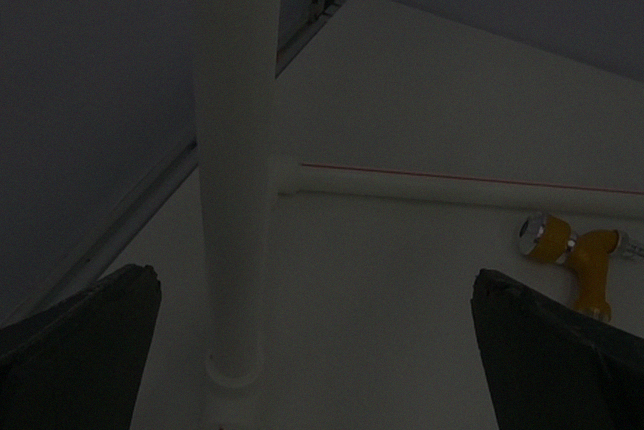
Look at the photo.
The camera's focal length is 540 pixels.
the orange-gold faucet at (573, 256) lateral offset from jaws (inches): 8 right
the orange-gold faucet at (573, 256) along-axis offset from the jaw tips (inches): 6
